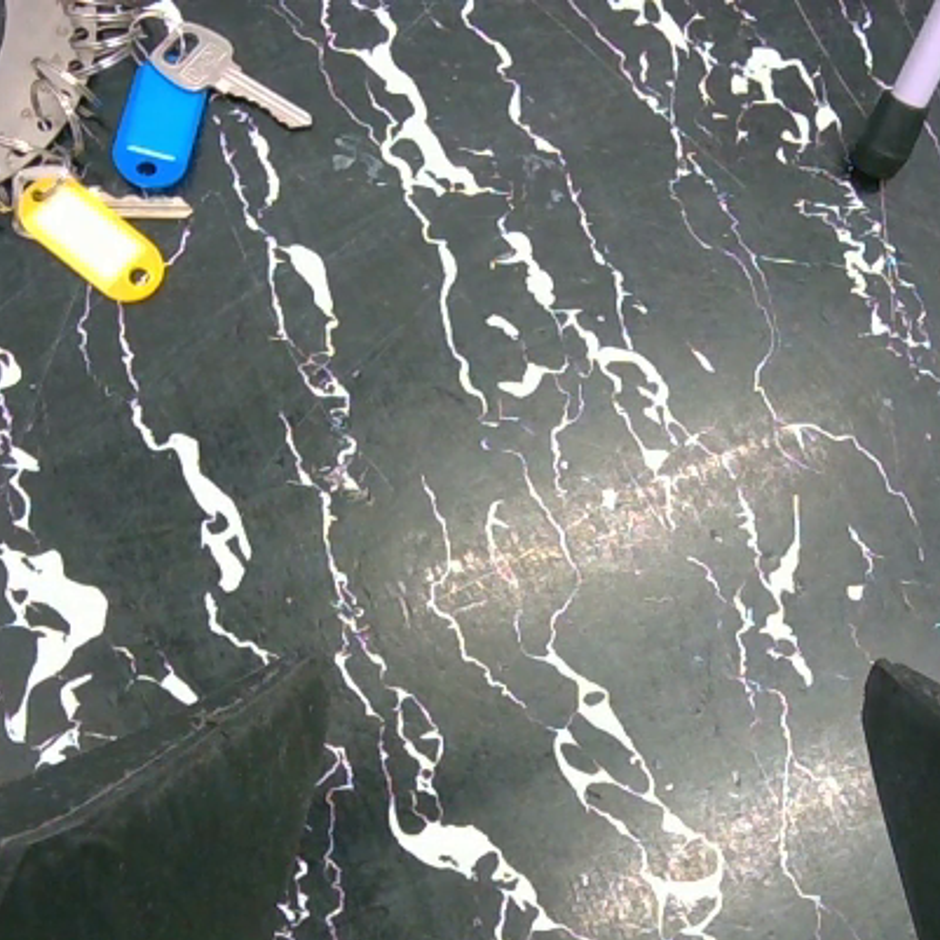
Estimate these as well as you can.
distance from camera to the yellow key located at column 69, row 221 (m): 0.29
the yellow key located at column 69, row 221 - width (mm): 21
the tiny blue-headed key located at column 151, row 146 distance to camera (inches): 11
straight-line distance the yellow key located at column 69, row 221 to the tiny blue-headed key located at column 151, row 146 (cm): 4
